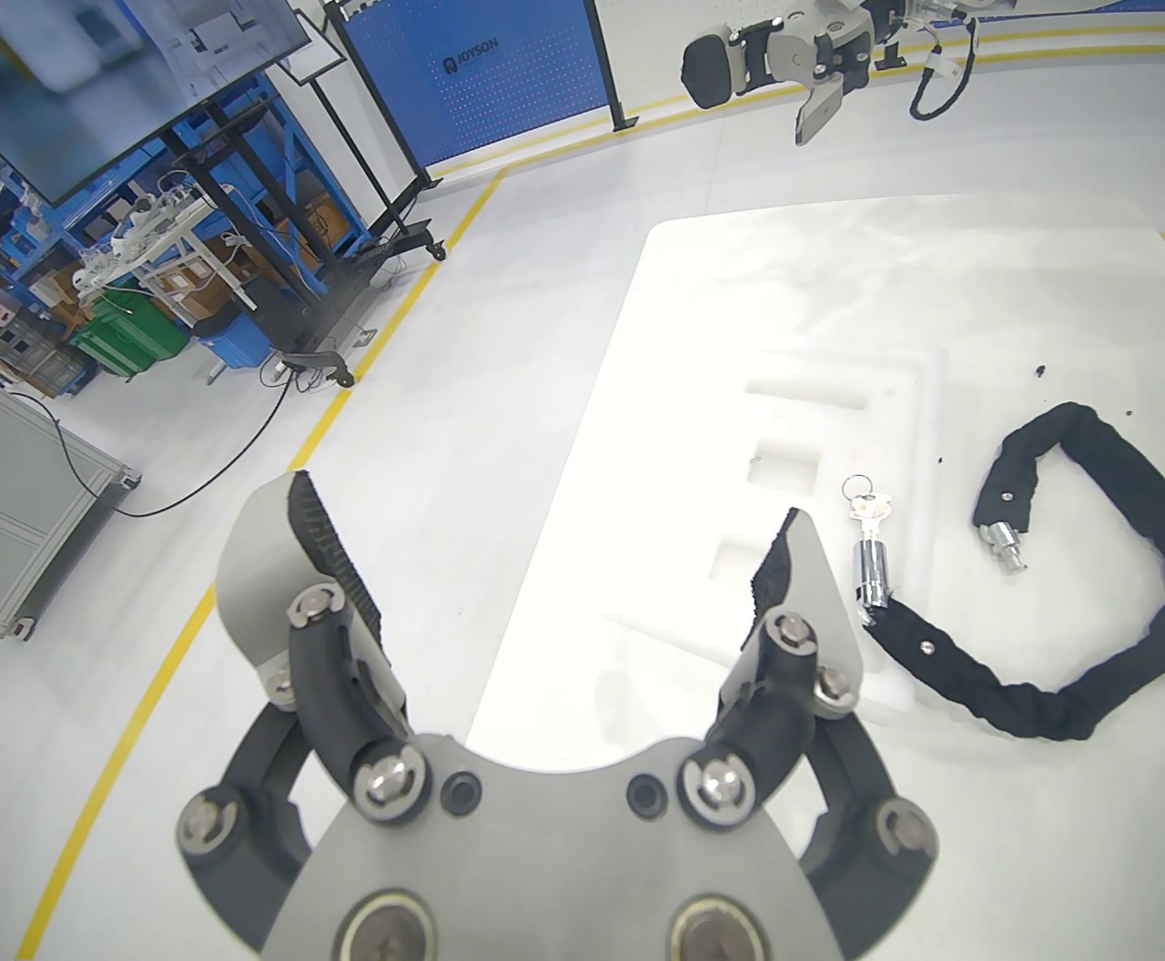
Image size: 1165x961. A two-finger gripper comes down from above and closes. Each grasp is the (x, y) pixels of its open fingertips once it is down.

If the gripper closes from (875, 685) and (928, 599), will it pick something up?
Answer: Yes

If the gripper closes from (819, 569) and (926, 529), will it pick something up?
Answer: No

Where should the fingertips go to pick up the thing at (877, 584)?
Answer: [[849, 643], [929, 608]]

